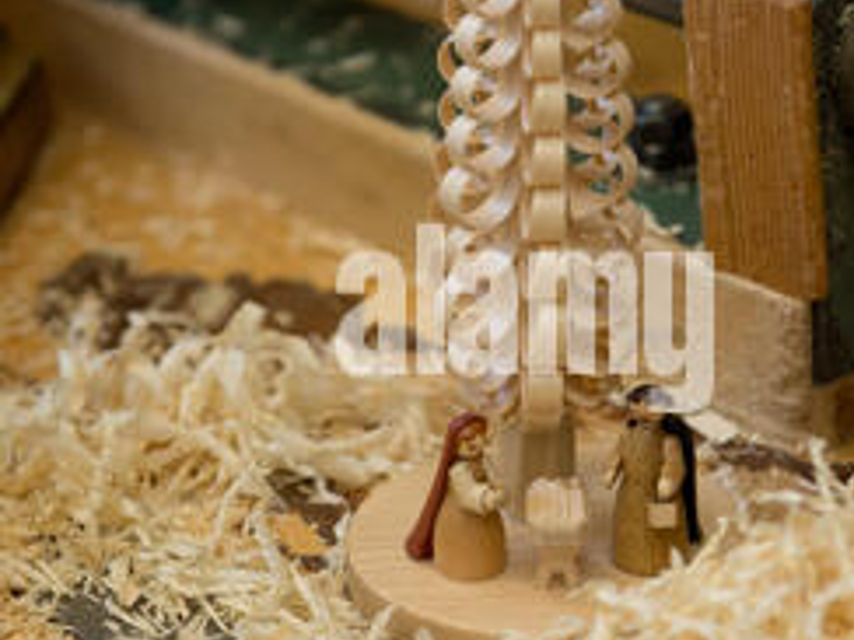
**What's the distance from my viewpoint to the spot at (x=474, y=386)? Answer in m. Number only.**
0.739

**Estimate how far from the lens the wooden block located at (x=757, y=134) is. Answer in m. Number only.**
0.804

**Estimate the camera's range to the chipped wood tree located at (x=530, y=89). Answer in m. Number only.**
0.714

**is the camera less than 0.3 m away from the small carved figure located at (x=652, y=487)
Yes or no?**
no

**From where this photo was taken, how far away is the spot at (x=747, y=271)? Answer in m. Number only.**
0.826

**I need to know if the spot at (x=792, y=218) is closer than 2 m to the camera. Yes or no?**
yes

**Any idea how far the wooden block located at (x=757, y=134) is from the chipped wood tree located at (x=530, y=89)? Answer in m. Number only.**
0.106

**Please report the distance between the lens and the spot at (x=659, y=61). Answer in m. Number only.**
0.986

